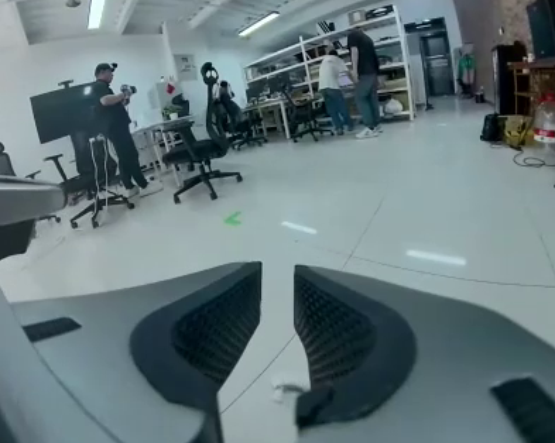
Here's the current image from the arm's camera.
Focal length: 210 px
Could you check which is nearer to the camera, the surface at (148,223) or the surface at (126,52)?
the surface at (148,223)

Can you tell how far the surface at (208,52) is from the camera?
12.0 ft

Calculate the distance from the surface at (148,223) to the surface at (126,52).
12.2 ft

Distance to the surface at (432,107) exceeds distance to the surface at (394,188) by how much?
8.2 ft

